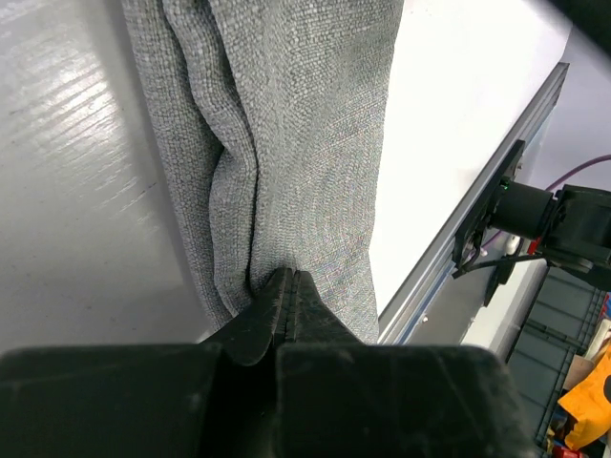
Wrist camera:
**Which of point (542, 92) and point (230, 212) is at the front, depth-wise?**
point (230, 212)

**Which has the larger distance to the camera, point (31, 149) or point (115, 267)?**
point (115, 267)

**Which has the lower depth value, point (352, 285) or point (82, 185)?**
point (82, 185)

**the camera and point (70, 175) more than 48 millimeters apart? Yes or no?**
yes

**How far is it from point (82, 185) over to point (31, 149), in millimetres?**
12 millimeters

